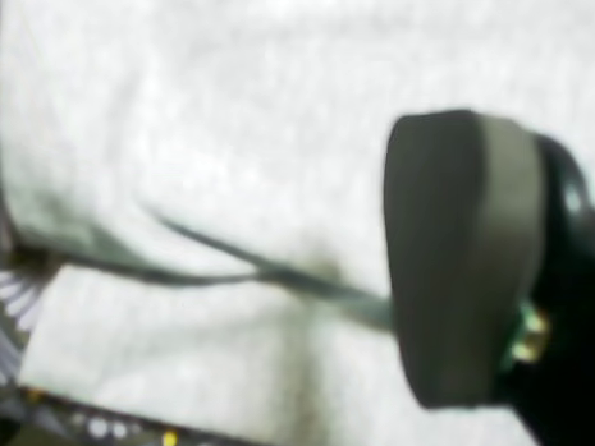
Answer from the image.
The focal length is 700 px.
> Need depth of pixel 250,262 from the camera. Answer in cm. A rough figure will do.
18 cm
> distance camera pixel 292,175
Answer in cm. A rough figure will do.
18 cm
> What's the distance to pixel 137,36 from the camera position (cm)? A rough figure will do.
17 cm
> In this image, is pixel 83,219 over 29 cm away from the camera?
No
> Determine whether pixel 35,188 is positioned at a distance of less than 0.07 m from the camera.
No
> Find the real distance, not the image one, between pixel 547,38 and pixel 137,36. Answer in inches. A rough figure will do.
4 in
